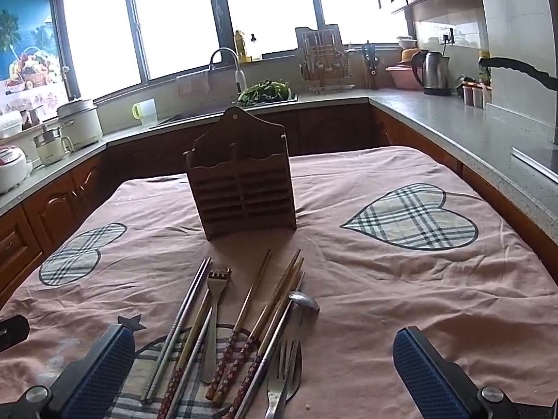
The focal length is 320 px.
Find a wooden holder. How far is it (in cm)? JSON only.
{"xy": [236, 164], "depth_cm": 43.2}
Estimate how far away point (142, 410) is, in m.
0.236
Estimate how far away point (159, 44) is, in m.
1.971
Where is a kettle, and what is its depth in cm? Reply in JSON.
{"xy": [434, 80], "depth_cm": 125.7}
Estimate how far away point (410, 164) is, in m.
0.618
